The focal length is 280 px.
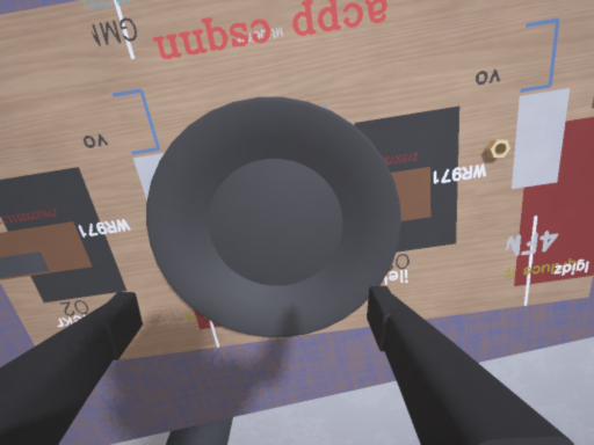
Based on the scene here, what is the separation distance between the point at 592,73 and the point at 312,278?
0.259 meters

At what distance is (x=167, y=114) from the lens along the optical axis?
0.687 ft

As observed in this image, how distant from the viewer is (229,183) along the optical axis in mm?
222

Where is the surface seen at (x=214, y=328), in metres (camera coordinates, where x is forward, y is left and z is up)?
(0.269, 0.079, -0.102)

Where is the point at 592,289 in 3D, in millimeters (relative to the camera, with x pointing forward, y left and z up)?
(262, -275, -62)

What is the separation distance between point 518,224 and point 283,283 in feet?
0.681

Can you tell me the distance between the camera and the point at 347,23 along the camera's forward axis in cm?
19.3

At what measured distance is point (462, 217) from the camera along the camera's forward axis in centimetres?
23.8

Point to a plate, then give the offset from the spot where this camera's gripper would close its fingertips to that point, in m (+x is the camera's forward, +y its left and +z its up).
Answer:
(273, 217), offset (0.102, 0.000, 0.043)

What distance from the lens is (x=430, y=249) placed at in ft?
0.809

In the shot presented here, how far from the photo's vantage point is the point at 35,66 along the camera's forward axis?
0.652ft

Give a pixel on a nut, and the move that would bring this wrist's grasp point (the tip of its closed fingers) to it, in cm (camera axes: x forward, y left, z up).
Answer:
(502, 148), offset (8.8, -17.8, 9.5)

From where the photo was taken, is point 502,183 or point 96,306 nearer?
point 502,183

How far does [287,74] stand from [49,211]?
221 millimetres

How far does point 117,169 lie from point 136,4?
0.115 metres

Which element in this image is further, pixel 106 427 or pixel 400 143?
pixel 106 427

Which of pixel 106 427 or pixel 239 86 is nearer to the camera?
pixel 239 86

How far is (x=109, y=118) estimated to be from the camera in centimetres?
21.0

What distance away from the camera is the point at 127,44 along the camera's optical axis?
19.5 centimetres
